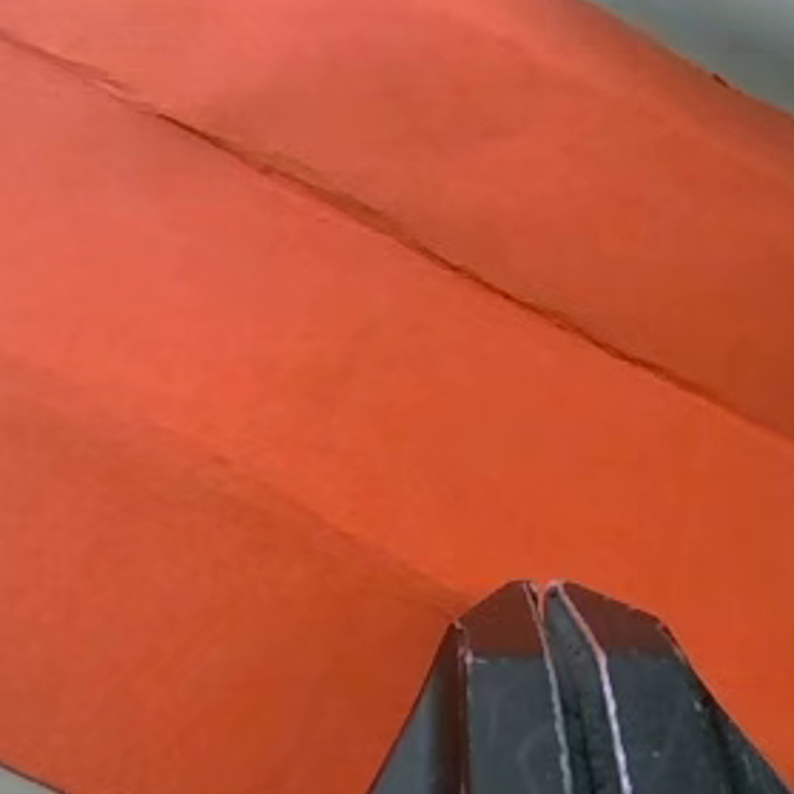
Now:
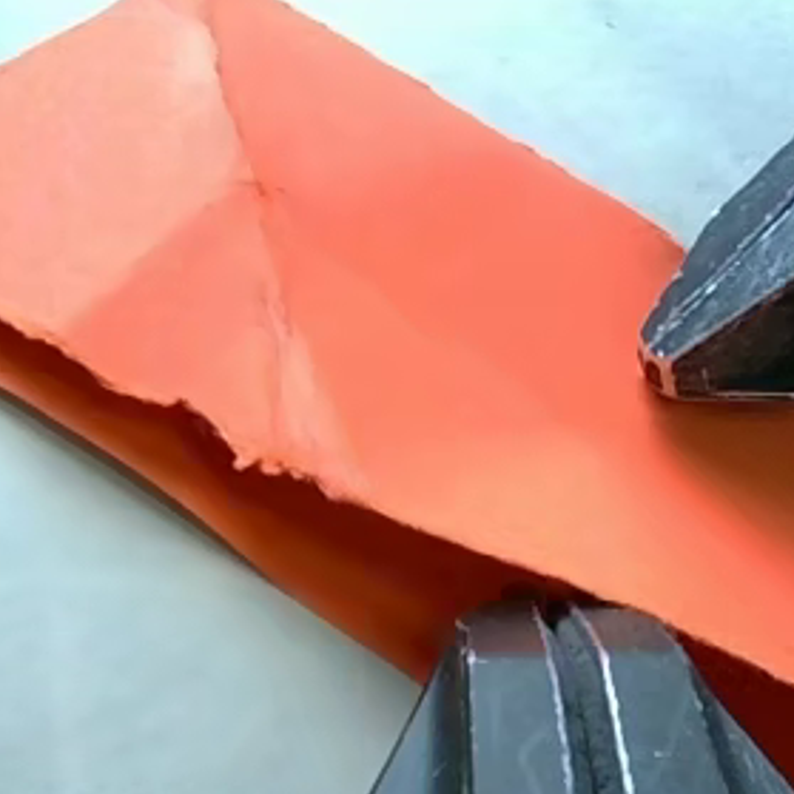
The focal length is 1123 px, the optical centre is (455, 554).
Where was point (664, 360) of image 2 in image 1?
moved
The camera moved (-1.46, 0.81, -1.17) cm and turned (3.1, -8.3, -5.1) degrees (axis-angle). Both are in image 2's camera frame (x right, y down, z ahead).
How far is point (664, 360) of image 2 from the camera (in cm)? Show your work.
In image 1: it moved, so can't triangulate
Estimated depth ≈ 11.6 cm
